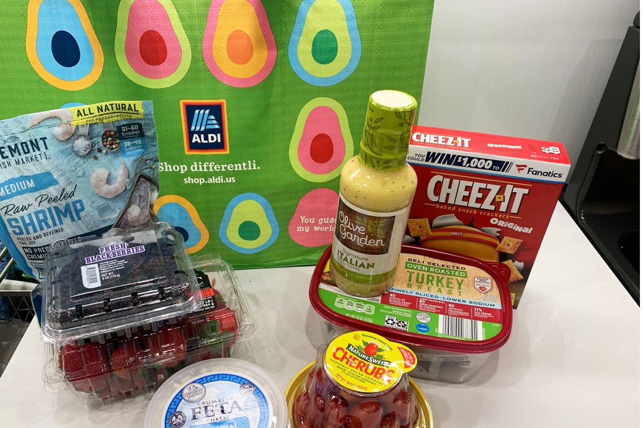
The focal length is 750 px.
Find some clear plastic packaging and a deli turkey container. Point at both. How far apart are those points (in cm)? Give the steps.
Clear plastic packaging: pixel (154, 342), depth: about 69.2 cm
Deli turkey container: pixel (426, 310), depth: about 72.9 cm
Gap in the image plane: about 25.9 cm
Depth gap = 72.9 - 69.2 = 3.7 cm
Total distance = sqrt(gap in the image plane^2 + depth gap^2) = sqrt(25.9^2 + 3.7^2) = 26.2 cm
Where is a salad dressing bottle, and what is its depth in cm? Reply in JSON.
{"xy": [375, 197], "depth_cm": 67.8}
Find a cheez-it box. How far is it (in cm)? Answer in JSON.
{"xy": [485, 196], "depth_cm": 75.3}
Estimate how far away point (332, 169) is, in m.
0.827
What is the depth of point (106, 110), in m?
0.729
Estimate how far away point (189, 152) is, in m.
0.788
